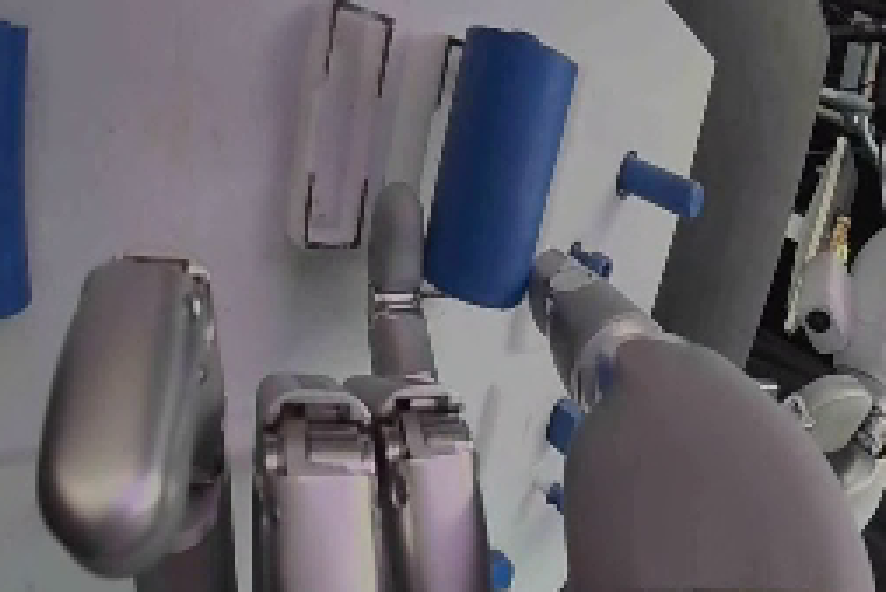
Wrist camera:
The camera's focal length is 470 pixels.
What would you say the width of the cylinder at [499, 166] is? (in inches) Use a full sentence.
The width of the cylinder at [499, 166] is 1.1 in.
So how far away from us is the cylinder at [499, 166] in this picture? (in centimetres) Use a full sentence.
From the viewpoint of this photo, the cylinder at [499, 166] is 11.6 cm away.
